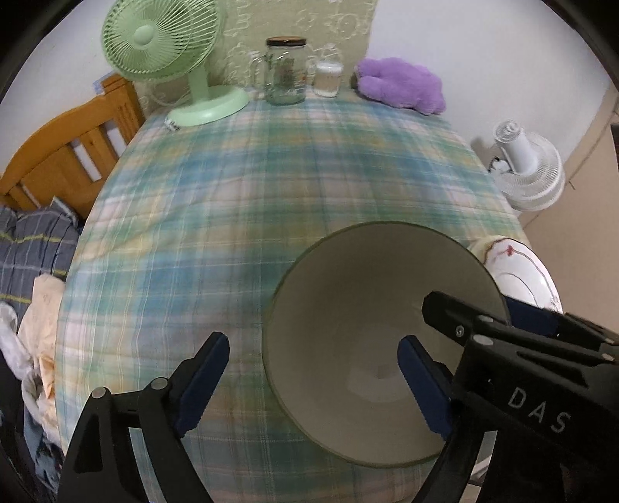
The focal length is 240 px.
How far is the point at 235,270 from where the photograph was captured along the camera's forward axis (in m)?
0.216

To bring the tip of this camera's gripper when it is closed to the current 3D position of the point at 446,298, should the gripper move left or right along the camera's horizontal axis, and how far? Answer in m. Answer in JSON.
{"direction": "right", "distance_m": 0.064}

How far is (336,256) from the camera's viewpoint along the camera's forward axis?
5.26 inches

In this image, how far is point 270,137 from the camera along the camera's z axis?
31.7cm

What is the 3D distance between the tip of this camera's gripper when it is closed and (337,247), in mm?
50

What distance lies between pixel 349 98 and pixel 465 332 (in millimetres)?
520

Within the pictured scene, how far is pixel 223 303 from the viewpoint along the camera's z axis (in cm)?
20.1

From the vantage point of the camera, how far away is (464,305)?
3.59 inches

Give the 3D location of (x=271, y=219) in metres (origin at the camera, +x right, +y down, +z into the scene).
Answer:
(-0.044, -0.053, 0.245)

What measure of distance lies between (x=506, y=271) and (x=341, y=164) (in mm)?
250

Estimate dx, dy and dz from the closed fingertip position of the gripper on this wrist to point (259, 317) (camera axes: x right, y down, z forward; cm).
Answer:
(-4.6, 0.7, 6.8)

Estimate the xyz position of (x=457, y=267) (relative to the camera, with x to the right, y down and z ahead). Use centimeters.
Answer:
(8.4, -0.1, 12.0)

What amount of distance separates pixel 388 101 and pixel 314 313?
506 millimetres

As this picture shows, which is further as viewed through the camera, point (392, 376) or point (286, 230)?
point (286, 230)

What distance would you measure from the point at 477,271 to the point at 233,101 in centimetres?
46.5

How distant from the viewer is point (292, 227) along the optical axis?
0.798 ft

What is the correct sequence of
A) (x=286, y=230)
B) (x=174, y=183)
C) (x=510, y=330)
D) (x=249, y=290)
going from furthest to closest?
(x=174, y=183)
(x=286, y=230)
(x=249, y=290)
(x=510, y=330)

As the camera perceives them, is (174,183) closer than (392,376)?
No

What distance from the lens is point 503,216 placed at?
0.971 feet

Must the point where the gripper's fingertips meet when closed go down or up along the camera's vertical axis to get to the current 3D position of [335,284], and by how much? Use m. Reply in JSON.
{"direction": "up", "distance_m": 0.026}

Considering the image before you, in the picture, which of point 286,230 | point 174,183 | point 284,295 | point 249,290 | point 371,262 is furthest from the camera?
point 174,183

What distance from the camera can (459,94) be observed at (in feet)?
1.437

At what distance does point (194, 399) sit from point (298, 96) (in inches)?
18.73

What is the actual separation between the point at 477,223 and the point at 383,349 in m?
0.260

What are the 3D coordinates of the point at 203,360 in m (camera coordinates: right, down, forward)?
(-0.043, 0.035, 0.081)

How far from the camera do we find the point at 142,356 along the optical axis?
0.169 m

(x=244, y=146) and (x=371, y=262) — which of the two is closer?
(x=371, y=262)
